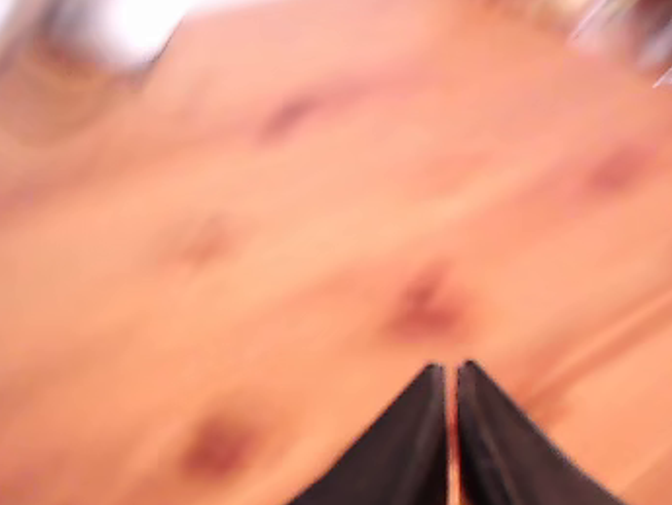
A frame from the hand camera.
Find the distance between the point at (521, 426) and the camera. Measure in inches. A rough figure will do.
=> 4 inches
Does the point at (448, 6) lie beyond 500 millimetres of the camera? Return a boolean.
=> True
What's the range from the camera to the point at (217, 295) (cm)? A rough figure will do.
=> 49 centimetres
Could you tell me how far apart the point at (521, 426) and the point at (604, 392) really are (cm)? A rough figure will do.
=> 34 centimetres
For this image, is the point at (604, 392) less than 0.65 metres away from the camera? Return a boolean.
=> True
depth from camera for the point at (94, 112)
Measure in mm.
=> 649 millimetres
